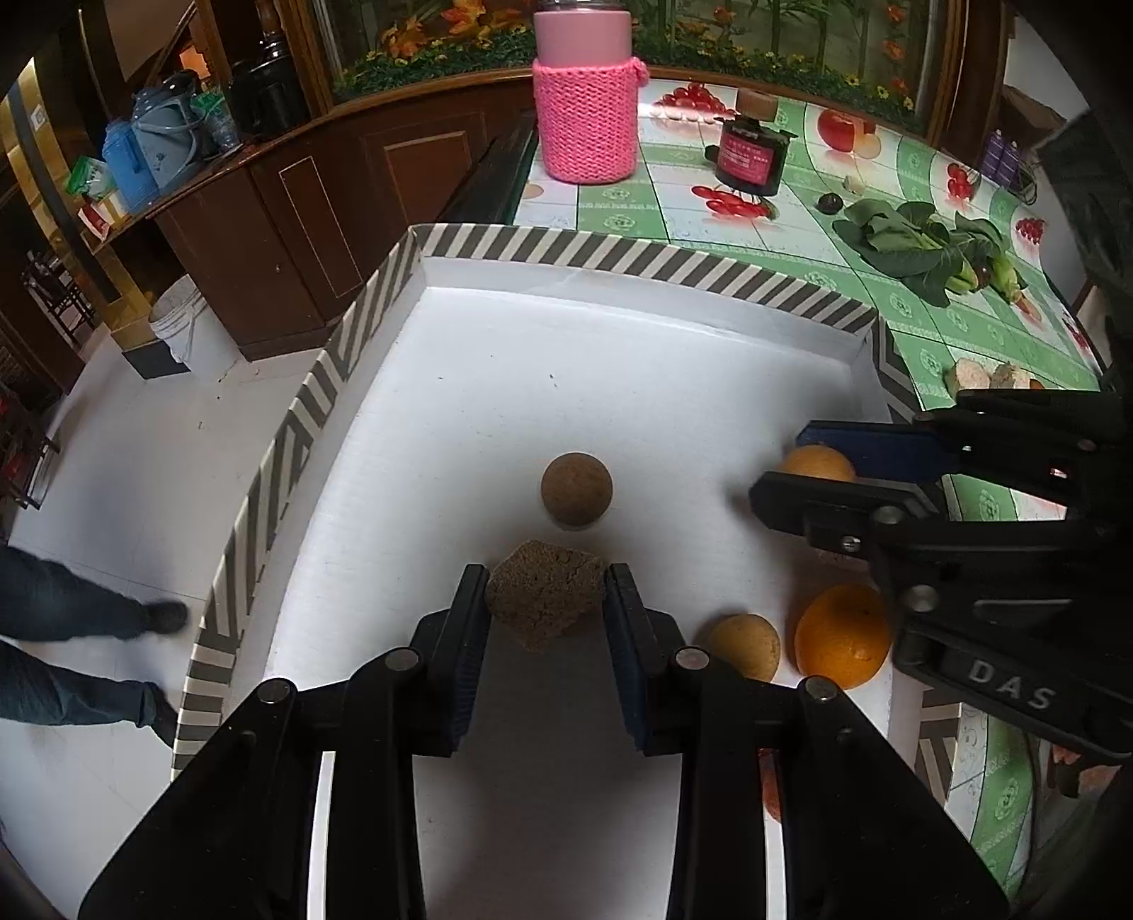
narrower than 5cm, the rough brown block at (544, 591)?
yes
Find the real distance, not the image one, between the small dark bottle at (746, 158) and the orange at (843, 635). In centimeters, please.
roughly 34.0cm
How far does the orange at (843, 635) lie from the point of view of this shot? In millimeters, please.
roughly 95mm
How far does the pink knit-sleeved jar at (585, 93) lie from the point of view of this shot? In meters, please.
roughly 0.216m
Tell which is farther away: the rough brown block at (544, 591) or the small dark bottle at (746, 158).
the small dark bottle
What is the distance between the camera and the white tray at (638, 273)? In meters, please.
roughly 0.172m
